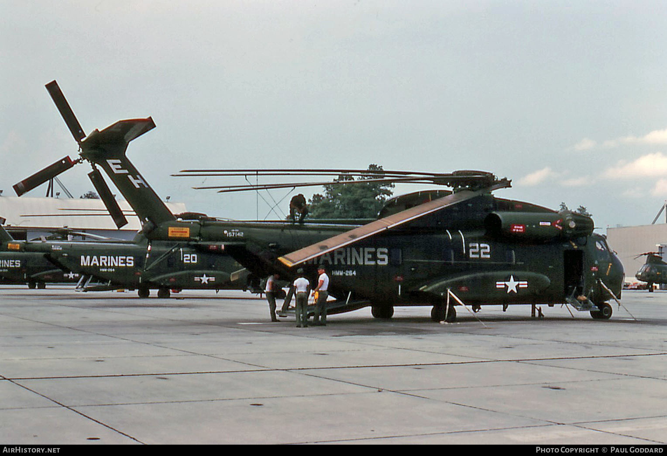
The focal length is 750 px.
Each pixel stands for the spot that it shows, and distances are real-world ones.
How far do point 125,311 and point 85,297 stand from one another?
46.7 feet

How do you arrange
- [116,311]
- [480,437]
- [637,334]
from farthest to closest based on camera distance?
[116,311], [637,334], [480,437]

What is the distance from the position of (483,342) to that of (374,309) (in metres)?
8.24

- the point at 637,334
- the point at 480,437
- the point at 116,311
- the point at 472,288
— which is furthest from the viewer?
the point at 116,311

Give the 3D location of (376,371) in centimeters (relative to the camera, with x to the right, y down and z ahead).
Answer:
(64, 215, 1126)

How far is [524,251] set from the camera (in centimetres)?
2228

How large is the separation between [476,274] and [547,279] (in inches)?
91.8

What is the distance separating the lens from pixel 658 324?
2164 cm

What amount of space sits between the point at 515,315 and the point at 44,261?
3134 centimetres

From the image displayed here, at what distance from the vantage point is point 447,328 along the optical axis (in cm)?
1952

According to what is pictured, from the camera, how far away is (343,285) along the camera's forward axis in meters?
21.0

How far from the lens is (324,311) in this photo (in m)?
20.0

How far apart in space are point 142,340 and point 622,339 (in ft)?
34.0

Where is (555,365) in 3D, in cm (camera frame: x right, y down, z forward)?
(355, 220, 1202)

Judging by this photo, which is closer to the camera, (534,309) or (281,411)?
(281,411)

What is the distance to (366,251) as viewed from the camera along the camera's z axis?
21.2 m

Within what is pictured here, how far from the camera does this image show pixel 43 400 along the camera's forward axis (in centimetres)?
844

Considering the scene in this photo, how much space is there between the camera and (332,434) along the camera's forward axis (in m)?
6.93

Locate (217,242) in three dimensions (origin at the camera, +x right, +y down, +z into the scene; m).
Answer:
(-3.35, 0.41, 21.56)

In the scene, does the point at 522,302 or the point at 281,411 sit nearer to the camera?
the point at 281,411

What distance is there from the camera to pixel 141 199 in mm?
23312

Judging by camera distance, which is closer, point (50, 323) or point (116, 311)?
point (50, 323)

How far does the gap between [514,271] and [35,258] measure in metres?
33.2
